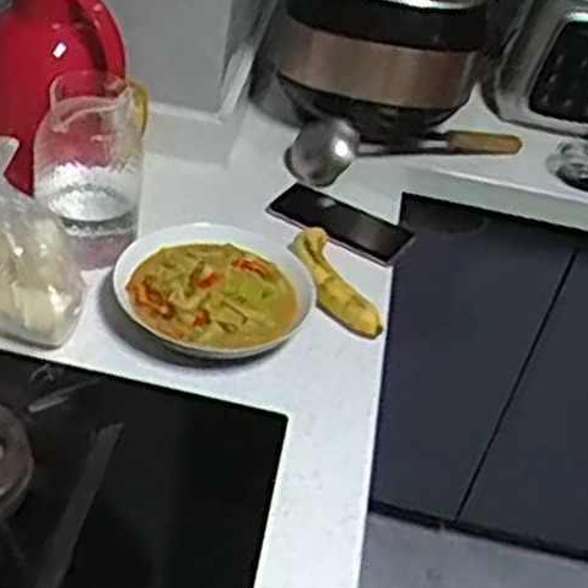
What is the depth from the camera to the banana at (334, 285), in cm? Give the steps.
Edges: (301, 230), (375, 339)
Real size parallel to the image plane ≈ 14.0 cm
Size in pixels = sqrt((375 - 301)^2 + (339 - 230)^2) = 132 px
Focal length ≈ 980 px
Distance from the camera = focal length * real size / size in pixels = 980 * 14.0 / 132 = 103.9 cm
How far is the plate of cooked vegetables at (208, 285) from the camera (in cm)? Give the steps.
Edges: (112, 291), (314, 291)
Real size parallel to the image plane ≈ 20.8 cm
Size in pixels = 314 - 112 = 202 px
Distance from the camera = focal length * real size / size in pixels = 980 * 20.8 / 202 = 100.9 cm
